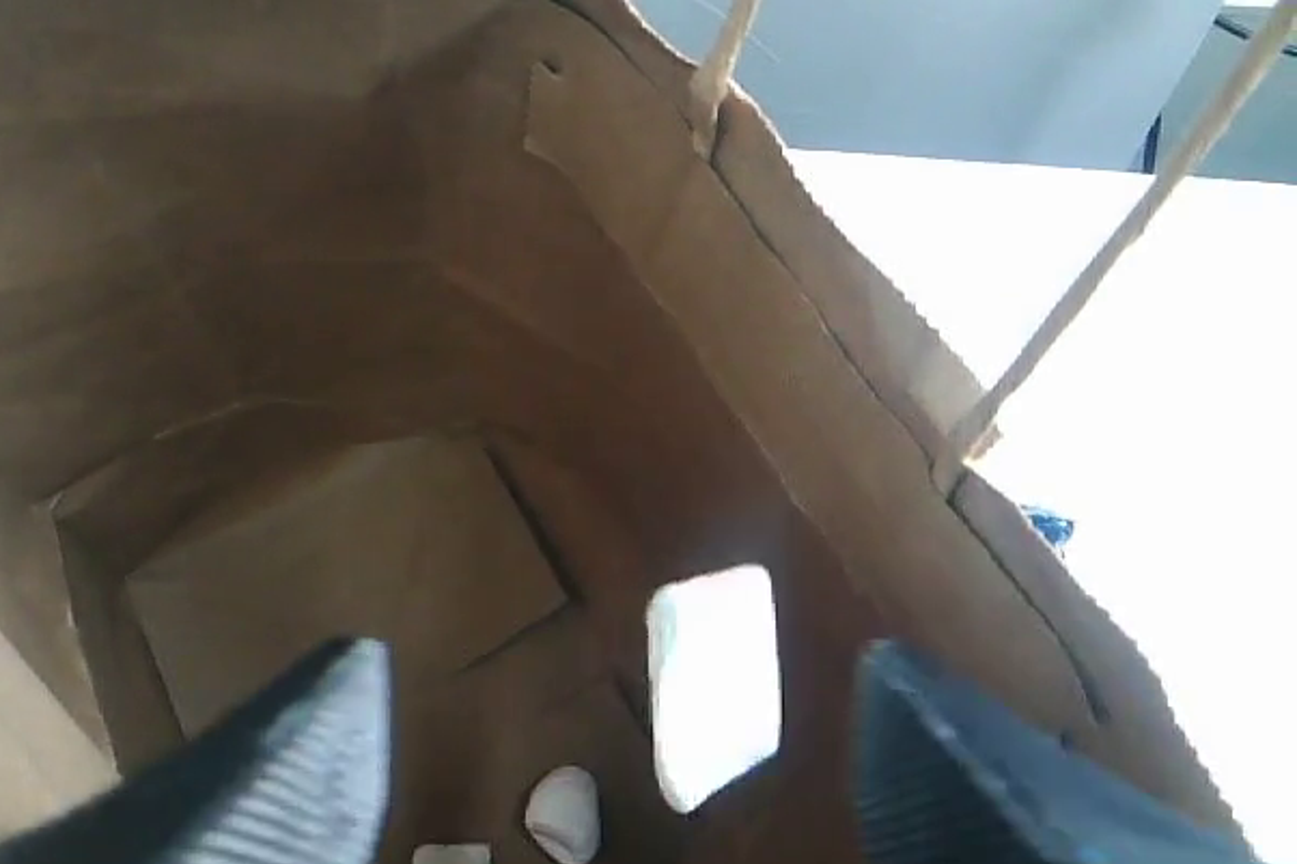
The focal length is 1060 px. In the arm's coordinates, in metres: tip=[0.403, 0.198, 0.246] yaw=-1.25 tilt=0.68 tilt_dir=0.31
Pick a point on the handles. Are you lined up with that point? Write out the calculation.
Handles: pixel (1158, 205)
Spot straight below the gripper: (587, 806)
Error right in the image: about 0.057 m
Error up in the image: about 0.059 m
Image right, in the arm's axes = (cos(yaw), sin(yaw)) = (cos(-1.25), sin(-1.25)) = (0.315, -0.949)
Image up, in the arm's axes = (-sin(yaw), cos(yaw)) = (0.949, 0.315)
Move = error right * image right + error up * image up = 0.057 * (0.315, -0.949) + 0.059 * (0.949, 0.315) = (0.074, -0.036) m
New position = tip + move = (0.403, 0.198) + (0.074, -0.036) = (0.477, 0.162) m
Length of the move = sqrt(0.074^2 + (-0.036)^2) = 0.082 m
Lined up (within 0.02 m)? 0.082 >= 0.02, so no
